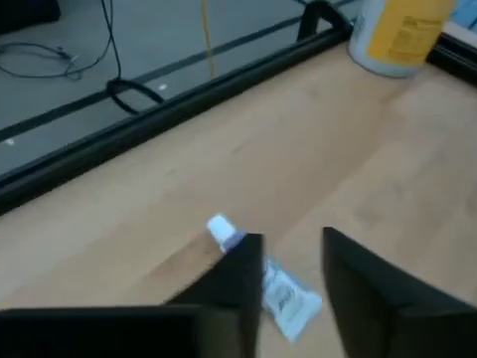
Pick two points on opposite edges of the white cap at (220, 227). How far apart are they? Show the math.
Real size ≈ 2.1 cm
Edge pixels: (212, 218), (229, 238)
Size in the image = sqrt((229 - 212)^2 + (238 - 218)^2) = 26 px
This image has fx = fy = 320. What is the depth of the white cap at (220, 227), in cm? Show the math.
Depth = focal length * real size / size in the image = 320 * 2.1 / 26 = 25.8 cm
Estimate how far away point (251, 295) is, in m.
0.071
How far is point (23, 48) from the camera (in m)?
1.830
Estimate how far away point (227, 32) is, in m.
2.211
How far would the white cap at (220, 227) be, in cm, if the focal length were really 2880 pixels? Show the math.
Depth = focal length * real size / size in the image = 2880 * 2.1 / 26 = 232.6 cm
